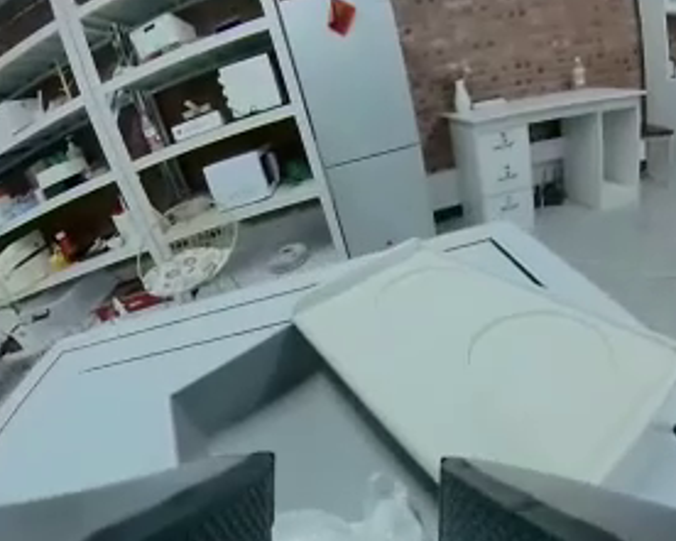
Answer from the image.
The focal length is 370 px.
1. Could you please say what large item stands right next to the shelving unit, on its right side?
A tall, pale two-door cabinet that looks like a refrigerator stands right next to the shelves.
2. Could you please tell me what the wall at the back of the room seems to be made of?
The back wall seems to be made of brick.
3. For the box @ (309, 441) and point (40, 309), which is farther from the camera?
point (40, 309)
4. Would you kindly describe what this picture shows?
The picture shows a gripper's two dark-tipped fingers over a white surface with a grey open bin and a pale flat panel, with cluttered shelves, a tall fridge-like cabinet, a white desk and a brick wall in the background.
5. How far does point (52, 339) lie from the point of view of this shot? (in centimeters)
212
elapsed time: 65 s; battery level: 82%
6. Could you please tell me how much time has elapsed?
65 s
